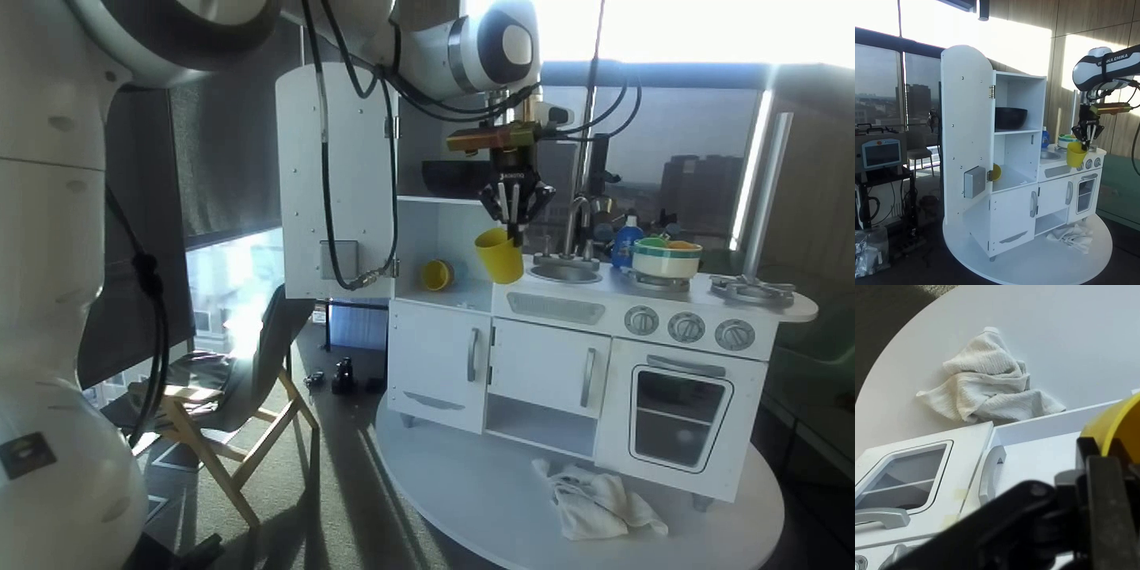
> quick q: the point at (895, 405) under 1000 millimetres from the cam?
yes
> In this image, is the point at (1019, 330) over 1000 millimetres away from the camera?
no
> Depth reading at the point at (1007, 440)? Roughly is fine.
roughly 705 millimetres
